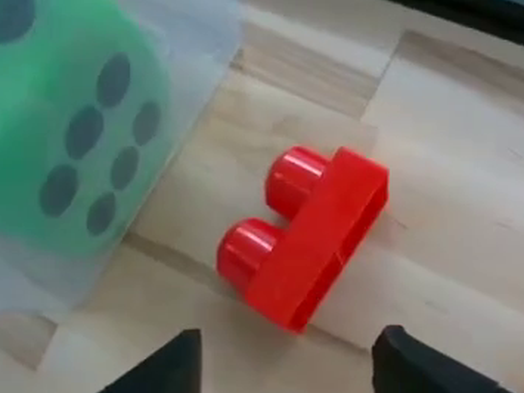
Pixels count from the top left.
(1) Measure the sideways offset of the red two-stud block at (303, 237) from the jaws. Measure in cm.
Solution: Right by 1.1 cm.
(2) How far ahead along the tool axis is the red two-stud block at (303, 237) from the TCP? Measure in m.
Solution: Approximately 0.056 m.
